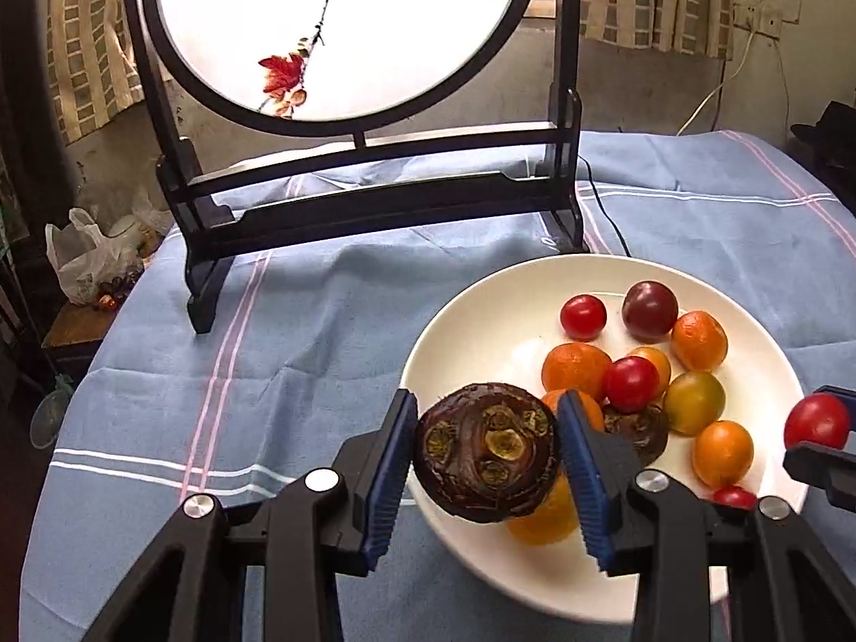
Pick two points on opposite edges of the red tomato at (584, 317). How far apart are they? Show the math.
Actual size ≈ 3.2 cm
Edges: (560, 317), (606, 317)
Apparent size = 606 - 560 = 46 px
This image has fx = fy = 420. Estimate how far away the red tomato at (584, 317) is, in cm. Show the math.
Distance = focal length · actual size / apparent size = 420 · 3.2 / 46 = 29.2 cm
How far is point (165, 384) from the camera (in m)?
0.26
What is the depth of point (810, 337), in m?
0.29
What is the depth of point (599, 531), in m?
0.07
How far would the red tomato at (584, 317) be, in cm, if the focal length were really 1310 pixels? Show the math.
Distance = focal length · actual size / apparent size = 1310 · 3.2 / 46 = 91.1 cm
